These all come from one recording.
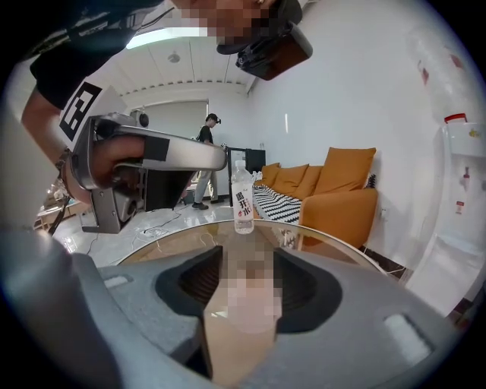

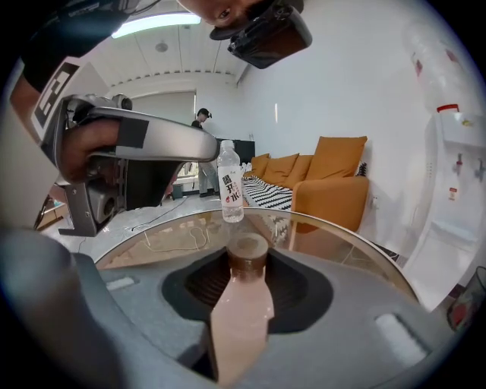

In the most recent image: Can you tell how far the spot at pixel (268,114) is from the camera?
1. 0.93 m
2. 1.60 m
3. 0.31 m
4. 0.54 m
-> 2
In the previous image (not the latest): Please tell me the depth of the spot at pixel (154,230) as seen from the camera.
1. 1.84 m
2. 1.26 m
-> 2
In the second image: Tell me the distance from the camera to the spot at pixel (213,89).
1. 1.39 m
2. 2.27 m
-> 2
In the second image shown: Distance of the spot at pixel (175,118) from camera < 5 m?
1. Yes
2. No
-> 1
